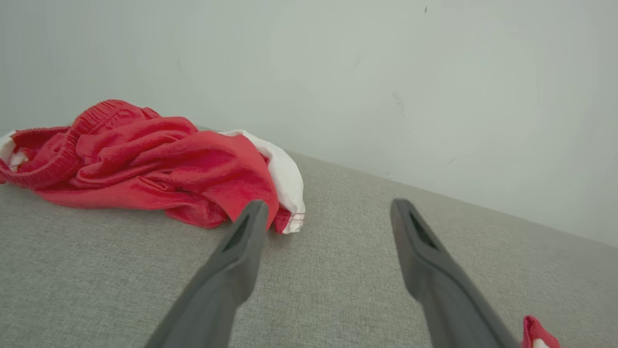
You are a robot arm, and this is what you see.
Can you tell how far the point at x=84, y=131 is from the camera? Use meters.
0.247
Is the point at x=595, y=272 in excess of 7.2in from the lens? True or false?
True.
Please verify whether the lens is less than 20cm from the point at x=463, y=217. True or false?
False.
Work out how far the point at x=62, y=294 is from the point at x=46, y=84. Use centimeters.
63.2
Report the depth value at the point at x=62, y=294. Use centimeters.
17.6
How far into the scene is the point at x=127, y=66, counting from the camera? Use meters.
0.590
